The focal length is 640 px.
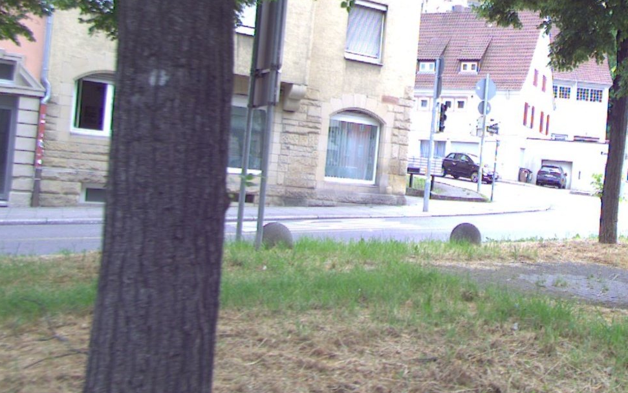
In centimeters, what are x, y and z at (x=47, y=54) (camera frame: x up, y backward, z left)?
(327, -1633, 626)

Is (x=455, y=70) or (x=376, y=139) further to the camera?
(x=455, y=70)

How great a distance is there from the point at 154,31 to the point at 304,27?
1566 cm

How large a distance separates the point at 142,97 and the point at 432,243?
6358 mm

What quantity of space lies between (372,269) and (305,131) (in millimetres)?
13061

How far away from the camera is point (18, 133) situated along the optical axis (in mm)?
16167

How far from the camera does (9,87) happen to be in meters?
16.1

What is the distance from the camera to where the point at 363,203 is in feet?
60.7

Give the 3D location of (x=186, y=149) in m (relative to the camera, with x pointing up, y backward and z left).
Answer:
(0.17, -2.53, 0.47)

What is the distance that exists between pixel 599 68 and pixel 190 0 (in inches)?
2529

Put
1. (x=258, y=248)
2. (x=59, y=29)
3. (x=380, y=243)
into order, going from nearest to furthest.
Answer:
(x=258, y=248)
(x=380, y=243)
(x=59, y=29)

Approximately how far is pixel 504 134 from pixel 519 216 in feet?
96.3

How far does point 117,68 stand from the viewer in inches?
98.9

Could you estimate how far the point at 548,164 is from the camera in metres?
39.9

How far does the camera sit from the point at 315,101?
1868 centimetres

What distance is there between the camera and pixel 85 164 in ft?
54.9

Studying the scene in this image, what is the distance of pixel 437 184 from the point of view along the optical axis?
2609 cm

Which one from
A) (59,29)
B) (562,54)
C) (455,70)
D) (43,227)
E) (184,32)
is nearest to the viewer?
(184,32)

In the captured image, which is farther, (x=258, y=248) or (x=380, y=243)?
(x=380, y=243)

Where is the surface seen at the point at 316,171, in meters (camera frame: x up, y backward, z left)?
(0.71, -18.88, -0.12)

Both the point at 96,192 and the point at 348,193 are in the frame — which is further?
the point at 348,193

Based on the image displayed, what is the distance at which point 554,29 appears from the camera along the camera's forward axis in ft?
29.8

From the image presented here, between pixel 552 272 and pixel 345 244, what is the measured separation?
103 inches
